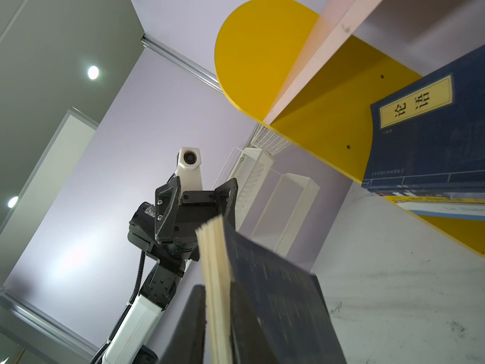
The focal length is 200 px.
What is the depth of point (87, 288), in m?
0.744
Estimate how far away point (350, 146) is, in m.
0.325
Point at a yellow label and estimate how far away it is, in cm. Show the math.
Pixel: (433, 96)
Opposite edges: (411, 92), (421, 113)
Apparent span = √((421 - 411)² + (113 - 92)²) = 23 px
Actual span ≈ 2.9 cm
Distance from the camera = focal length · actual span / apparent span = 200 · 2.9 / 23 = 25.2 cm
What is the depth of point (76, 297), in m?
0.741
